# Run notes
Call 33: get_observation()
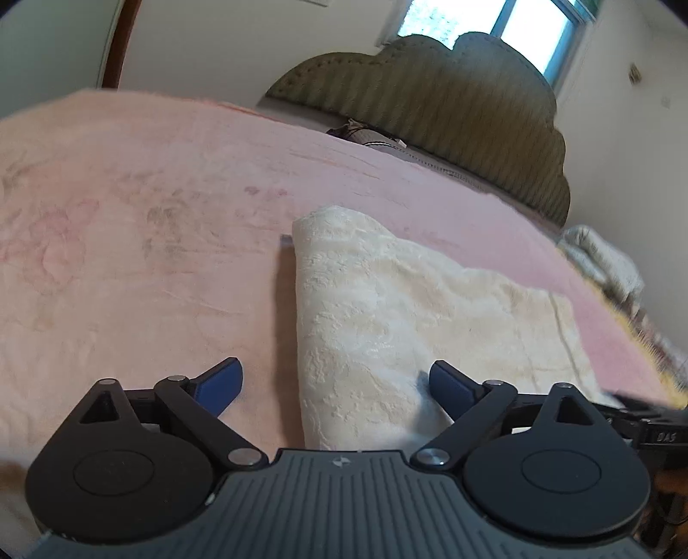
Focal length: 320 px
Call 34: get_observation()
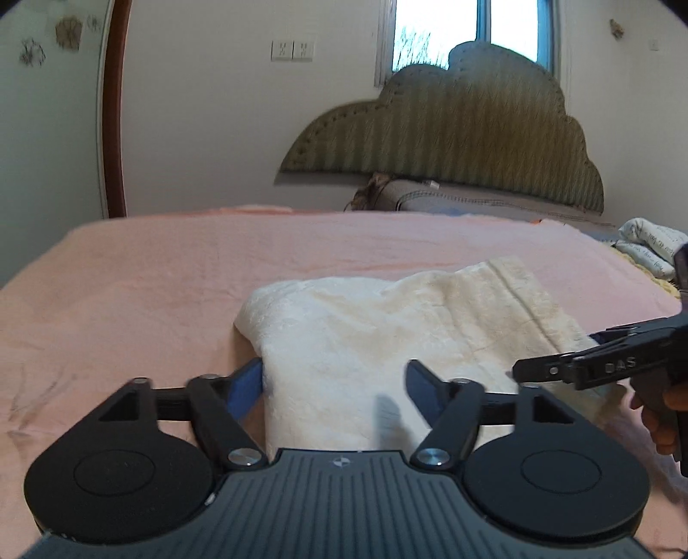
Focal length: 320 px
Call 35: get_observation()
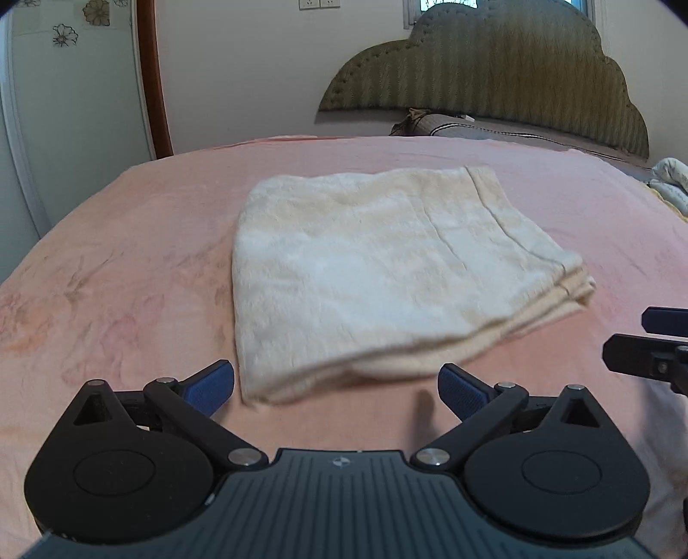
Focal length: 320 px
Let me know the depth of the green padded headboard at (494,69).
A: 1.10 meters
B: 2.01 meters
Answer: A
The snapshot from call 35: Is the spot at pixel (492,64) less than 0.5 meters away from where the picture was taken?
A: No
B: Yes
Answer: A
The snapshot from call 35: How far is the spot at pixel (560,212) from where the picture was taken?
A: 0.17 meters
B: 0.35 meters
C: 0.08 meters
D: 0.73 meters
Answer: B
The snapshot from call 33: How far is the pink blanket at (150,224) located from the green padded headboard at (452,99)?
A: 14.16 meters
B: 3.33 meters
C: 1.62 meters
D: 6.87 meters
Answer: C
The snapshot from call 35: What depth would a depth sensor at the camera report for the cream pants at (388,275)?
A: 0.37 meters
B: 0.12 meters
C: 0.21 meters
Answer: C
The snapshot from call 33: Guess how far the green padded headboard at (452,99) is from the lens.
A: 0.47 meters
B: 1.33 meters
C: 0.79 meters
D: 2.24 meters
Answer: B
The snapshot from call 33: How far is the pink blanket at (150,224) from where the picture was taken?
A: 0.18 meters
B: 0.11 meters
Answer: A
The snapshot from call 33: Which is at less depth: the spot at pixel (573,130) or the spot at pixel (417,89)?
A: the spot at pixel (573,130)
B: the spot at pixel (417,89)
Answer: B
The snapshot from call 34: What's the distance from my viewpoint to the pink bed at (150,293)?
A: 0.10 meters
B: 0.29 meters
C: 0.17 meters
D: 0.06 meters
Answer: B
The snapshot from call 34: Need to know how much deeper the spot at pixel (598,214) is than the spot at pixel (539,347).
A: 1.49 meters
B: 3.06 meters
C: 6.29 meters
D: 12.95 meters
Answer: A
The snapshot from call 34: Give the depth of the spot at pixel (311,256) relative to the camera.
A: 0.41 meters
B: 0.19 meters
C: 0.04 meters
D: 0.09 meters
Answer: A
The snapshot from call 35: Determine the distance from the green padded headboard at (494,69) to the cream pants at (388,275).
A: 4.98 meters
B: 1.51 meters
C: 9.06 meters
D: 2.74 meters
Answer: B
